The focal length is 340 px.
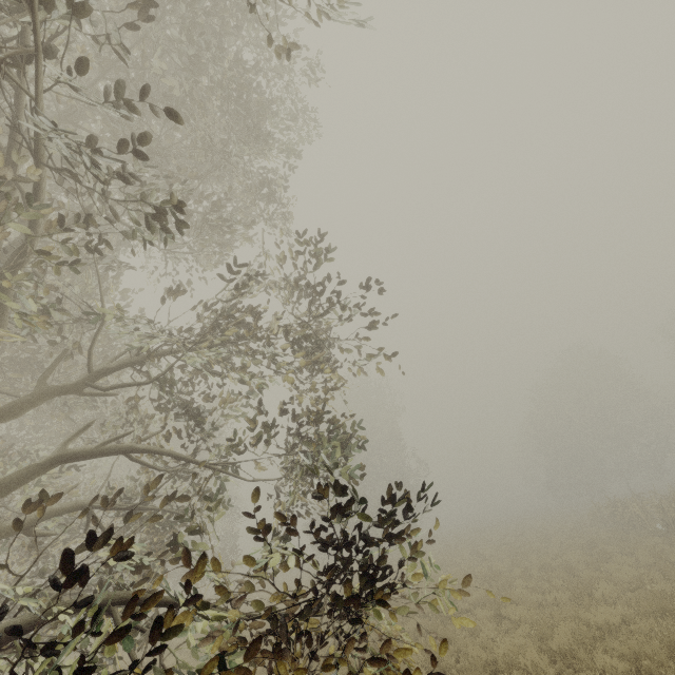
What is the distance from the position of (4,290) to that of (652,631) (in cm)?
1392

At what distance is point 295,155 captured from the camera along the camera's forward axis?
8.74 metres

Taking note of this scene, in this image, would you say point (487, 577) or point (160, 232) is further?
point (487, 577)

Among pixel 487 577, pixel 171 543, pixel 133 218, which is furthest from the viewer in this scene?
pixel 487 577

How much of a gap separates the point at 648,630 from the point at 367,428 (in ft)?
90.7

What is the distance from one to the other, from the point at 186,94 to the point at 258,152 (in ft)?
5.69

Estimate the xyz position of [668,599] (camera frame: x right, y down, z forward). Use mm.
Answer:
(8549, 6777, 8727)

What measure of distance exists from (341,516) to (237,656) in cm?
166

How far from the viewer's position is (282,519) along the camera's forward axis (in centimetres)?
319

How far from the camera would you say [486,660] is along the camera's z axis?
779cm

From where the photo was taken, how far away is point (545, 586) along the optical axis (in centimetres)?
1188

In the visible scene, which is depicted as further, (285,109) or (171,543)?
(285,109)

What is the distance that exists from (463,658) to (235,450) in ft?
25.1

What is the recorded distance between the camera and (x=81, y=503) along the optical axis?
5754 mm

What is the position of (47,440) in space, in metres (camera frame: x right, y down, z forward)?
(-10.45, 3.71, 12.19)

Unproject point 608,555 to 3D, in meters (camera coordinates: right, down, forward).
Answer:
(11.43, 9.21, 14.27)

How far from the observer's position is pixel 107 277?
28.4ft

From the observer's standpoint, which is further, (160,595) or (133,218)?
(133,218)

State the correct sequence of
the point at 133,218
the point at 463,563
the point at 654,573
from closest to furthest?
the point at 133,218 < the point at 654,573 < the point at 463,563

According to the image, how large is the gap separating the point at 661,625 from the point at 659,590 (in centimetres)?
304

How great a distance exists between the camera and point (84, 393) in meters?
5.50
